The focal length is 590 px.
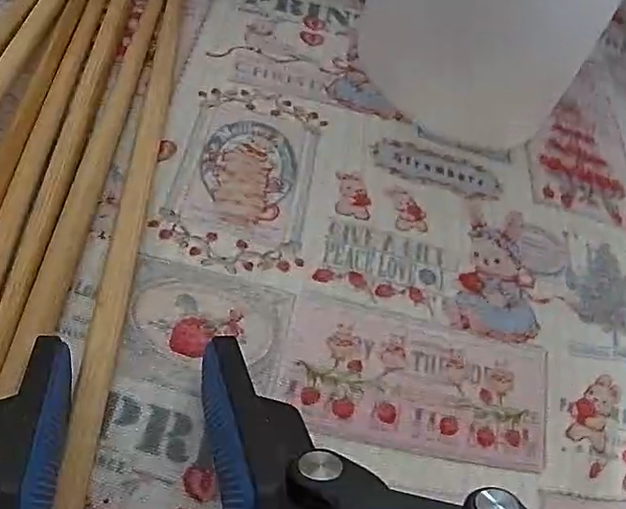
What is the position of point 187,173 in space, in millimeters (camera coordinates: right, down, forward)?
(-35, -23, 161)

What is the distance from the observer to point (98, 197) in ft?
0.49

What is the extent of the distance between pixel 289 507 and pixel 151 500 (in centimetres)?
4.9

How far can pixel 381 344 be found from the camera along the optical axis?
0.15 m

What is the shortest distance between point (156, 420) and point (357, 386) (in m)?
0.05

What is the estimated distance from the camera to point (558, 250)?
0.588 feet

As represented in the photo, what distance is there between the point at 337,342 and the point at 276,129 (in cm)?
7.0

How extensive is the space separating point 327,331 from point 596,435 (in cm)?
8.6

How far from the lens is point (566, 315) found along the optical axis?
0.546ft

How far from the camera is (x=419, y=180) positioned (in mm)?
180

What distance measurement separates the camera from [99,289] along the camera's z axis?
0.442ft

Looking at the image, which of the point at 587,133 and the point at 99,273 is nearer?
the point at 99,273

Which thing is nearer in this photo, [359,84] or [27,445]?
[27,445]

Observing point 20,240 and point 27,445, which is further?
point 20,240

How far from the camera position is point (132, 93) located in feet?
0.57

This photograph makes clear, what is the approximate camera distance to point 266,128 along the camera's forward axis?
0.18m

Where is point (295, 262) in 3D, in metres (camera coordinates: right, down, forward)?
(-0.004, 0.002, 0.154)

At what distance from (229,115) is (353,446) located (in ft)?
0.34

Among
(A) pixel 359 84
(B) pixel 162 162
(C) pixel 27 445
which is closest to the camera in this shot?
(C) pixel 27 445

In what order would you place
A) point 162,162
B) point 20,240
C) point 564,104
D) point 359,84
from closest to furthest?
point 20,240 → point 162,162 → point 359,84 → point 564,104

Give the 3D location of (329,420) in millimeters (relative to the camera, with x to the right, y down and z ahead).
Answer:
(5, 38, 134)

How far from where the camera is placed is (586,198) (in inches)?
7.69

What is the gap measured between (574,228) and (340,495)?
0.466 feet
